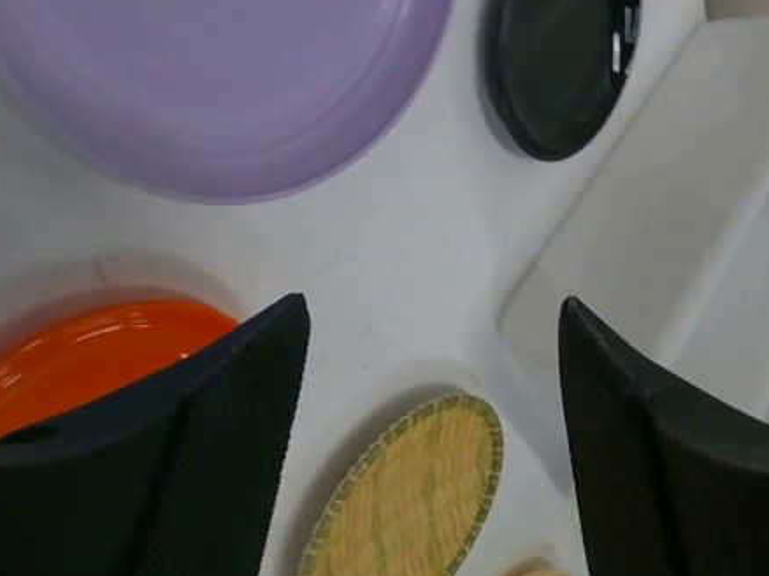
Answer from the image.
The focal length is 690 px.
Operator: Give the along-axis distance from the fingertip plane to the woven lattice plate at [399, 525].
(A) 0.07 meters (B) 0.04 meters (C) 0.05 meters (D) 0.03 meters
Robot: C
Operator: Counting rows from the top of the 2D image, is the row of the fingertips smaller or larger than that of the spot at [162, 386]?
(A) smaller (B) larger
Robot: A
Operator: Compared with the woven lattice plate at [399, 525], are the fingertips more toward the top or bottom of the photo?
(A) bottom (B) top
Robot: B
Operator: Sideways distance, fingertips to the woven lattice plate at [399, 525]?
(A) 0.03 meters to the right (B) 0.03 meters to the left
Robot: B
